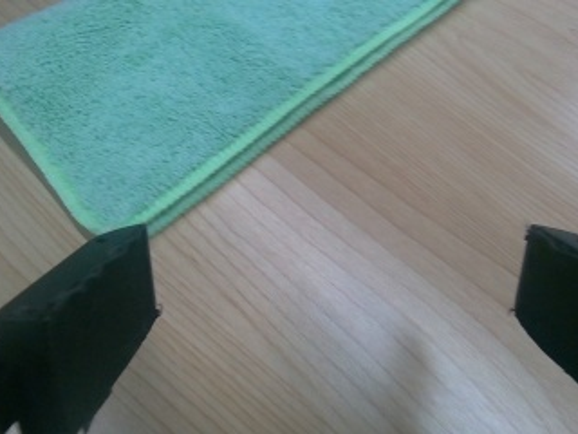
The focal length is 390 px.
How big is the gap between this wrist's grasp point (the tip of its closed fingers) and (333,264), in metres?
0.037

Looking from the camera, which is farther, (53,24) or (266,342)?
(53,24)

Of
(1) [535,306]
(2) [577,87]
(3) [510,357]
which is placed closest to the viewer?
(1) [535,306]

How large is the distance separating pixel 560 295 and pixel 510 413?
0.072 m

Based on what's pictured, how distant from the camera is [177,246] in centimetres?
15.1

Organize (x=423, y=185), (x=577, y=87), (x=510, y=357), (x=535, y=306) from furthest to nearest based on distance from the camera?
(x=577, y=87) → (x=423, y=185) → (x=510, y=357) → (x=535, y=306)

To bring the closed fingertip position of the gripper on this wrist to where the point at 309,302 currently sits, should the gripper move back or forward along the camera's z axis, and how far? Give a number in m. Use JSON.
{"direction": "forward", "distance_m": 0.029}

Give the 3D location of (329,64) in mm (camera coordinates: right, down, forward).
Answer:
(19, -72, 184)

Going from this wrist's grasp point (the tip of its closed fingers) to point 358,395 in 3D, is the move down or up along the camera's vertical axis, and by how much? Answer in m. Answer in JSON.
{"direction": "down", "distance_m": 0.052}

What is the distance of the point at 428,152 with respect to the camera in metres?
0.170

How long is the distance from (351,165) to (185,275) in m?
0.081

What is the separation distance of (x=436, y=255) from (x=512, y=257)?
29 mm

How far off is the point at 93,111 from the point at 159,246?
7.1 centimetres

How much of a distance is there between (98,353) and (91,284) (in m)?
0.012

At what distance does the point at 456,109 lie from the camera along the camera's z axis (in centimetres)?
18.1

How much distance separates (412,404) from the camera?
0.126 m

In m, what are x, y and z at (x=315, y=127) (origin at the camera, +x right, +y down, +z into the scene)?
(0.012, -0.040, 0.177)

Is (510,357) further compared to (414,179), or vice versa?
(414,179)

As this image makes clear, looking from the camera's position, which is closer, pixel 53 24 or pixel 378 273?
pixel 378 273

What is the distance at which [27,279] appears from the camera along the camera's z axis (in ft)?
0.478

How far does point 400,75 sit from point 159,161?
4.76 inches

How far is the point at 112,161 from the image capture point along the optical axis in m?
0.159

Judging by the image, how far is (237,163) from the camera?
6.49 inches

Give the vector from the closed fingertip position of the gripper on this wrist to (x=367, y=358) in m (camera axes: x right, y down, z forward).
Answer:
(0.015, 0.042, 0.020)

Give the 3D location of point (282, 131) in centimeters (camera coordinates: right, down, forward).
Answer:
(-0.3, -3.8, 17.3)

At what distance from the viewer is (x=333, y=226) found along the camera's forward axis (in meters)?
0.154

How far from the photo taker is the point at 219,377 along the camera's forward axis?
13.0 cm
